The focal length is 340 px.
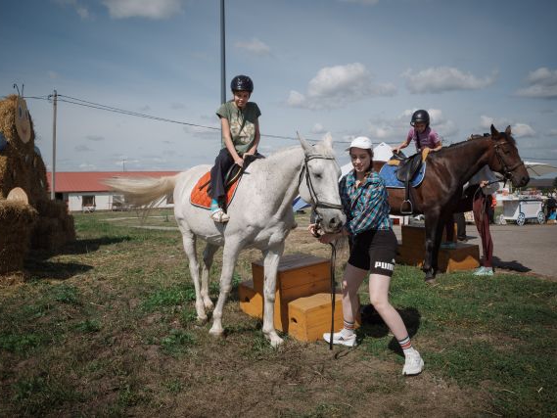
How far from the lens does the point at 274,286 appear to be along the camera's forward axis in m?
4.24

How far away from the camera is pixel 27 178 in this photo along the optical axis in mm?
9797

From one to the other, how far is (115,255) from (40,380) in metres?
6.99

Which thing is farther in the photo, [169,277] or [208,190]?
[169,277]

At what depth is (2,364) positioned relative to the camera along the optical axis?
11.5 feet

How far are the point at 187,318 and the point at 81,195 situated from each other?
49506 millimetres

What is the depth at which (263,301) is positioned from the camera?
15.3 feet

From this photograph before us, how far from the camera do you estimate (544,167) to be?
19505mm

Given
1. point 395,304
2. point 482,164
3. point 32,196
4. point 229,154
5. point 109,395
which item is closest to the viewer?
point 109,395

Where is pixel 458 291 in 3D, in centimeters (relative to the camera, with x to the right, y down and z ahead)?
(316, 144, 607)

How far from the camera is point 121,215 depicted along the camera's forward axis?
33018 mm

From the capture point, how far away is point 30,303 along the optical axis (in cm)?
546

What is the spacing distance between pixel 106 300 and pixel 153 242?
6.45m

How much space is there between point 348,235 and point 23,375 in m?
3.65

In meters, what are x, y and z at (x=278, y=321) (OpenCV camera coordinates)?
(0.00, 1.51, 4.58)

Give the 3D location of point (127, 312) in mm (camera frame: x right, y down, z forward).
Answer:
(-2305, 1584, 5136)

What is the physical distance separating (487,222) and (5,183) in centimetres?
1142

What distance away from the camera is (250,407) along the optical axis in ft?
9.78

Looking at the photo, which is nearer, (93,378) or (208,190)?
(93,378)

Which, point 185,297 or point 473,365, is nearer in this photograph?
point 473,365

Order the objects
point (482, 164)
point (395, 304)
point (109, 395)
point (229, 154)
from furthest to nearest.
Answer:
point (482, 164), point (395, 304), point (229, 154), point (109, 395)

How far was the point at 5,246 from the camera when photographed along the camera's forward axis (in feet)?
22.5

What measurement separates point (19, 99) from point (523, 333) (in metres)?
12.6
